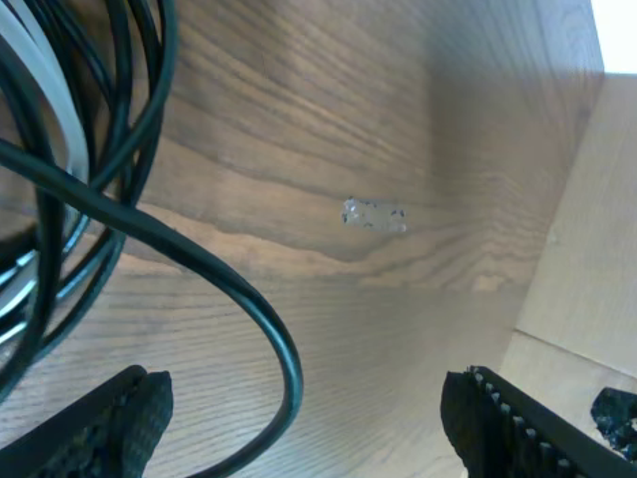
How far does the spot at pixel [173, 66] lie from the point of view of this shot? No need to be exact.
around 15 cm
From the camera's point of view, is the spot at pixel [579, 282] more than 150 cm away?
no
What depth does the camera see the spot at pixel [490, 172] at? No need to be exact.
around 42 cm
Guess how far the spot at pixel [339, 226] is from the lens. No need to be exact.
around 26 cm
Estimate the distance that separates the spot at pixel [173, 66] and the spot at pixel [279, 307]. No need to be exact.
around 13 cm
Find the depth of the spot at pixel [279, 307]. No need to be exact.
around 24 cm
